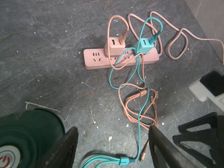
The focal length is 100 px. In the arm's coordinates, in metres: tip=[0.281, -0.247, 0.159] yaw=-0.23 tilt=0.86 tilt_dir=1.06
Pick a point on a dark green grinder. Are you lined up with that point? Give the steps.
Dark green grinder: at (20, 130)
Where the gripper would land, going straight down: (94, 122)
Gap right in the picture ≈ -0.091 m
Gap up in the picture ≈ 0.001 m
Picture right, in the arm's axes = (cos(yaw), sin(yaw)) = (cos(-0.23), sin(-0.23)) = (0.974, -0.228)
Picture up, in the arm's axes = (-sin(yaw), cos(yaw)) = (0.228, 0.974)
Move = gap right × picture right + gap up × picture up = -0.091 × (0.974, -0.228) + 0.001 × (0.228, 0.974) = (-0.088, 0.022) m
Target = tip + move = (0.281, -0.247) + (-0.088, 0.022) = (0.193, -0.225) m
Distance to move = √((-0.088)² + 0.022²) = 0.091 m
Lined up (within 0.02 m)? 0.091 ≥ 0.02, so no
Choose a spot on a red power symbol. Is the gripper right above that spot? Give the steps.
Red power symbol: at (3, 160)
Where the gripper would land, going straight down: (94, 122)
Gap right in the picture ≈ -0.098 m
Gap up in the picture ≈ -0.022 m
Picture right, in the arm's axes = (cos(yaw), sin(yaw)) = (cos(-0.23), sin(-0.23)) = (0.974, -0.228)
Picture up, in the arm's axes = (-sin(yaw), cos(yaw)) = (0.228, 0.974)
Move = gap right × picture right + gap up × picture up = -0.098 × (0.974, -0.228) + (-0.022) × (0.228, 0.974) = (-0.100, 0.001) m
Target = tip + move = (0.281, -0.247) + (-0.100, 0.001) = (0.181, -0.246) m
Distance to move = √((-0.100)² + 0.001²) = 0.100 m
Lined up (within 0.02 m)? 0.100 ≥ 0.02, so no
